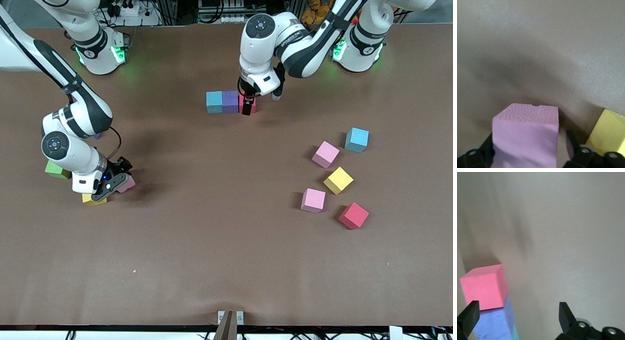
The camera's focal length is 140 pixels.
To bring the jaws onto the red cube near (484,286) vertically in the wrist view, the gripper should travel ten millimetres up.
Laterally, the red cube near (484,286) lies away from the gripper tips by sixty millimetres to the left.
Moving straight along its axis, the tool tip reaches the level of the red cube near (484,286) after fifty-six millimetres.
